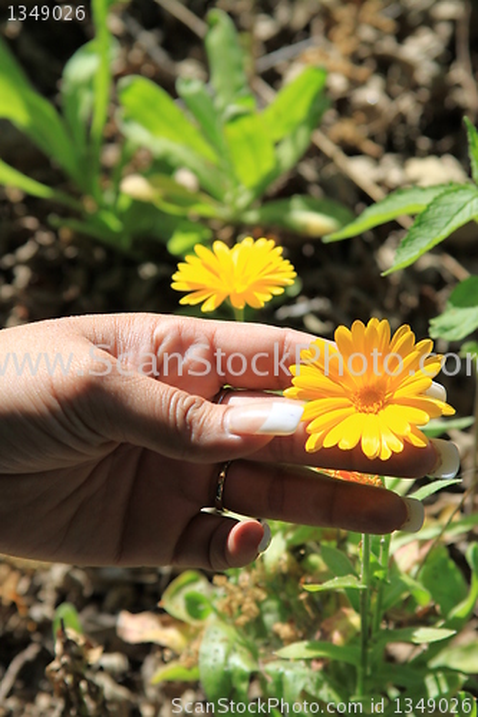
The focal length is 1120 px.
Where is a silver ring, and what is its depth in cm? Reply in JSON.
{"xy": [221, 486], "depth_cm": 37.1}
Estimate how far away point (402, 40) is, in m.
0.63
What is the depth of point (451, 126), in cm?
59.9
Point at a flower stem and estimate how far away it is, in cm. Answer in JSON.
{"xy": [365, 615], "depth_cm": 34.7}
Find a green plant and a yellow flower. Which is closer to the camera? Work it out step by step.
Green plant: pixel (227, 142), depth ≈ 52.4 cm
Yellow flower: pixel (368, 389), depth ≈ 32.3 cm
Depths: 32.3 < 52.4
Closer: yellow flower
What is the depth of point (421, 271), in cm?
54.8
